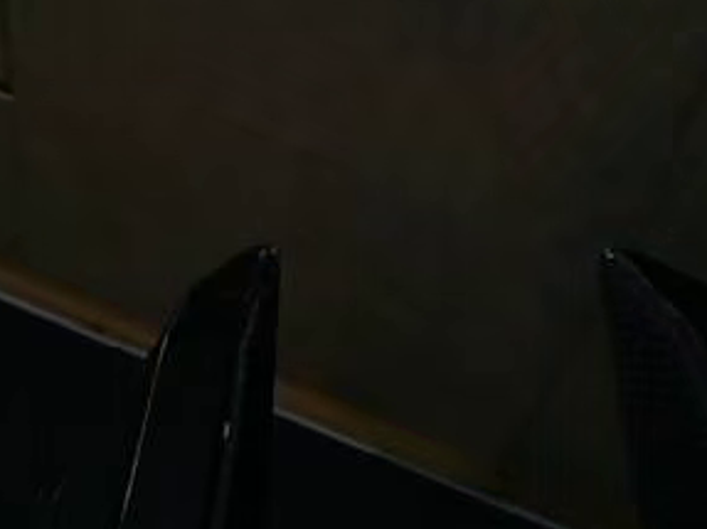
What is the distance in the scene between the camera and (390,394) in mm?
847

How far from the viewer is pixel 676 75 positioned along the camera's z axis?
0.525 meters

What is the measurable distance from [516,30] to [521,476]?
0.451m

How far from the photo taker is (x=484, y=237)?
2.180 feet

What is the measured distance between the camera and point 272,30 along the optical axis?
598mm

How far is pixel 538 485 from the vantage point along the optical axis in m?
0.866

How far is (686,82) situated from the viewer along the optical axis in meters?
0.525

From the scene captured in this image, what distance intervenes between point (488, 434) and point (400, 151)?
30.1 cm

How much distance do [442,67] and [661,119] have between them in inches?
5.01

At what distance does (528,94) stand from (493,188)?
0.080 m

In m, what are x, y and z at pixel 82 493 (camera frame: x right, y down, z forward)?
(-0.020, 0.017, 0.076)

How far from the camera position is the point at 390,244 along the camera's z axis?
0.704 metres

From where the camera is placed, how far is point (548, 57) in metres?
0.544

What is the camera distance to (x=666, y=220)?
59.8 centimetres

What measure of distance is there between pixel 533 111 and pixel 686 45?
0.098m

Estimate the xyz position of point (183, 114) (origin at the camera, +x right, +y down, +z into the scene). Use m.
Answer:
(-0.117, -0.104, 0.683)

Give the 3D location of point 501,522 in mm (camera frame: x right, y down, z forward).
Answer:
(129, 223, 904)
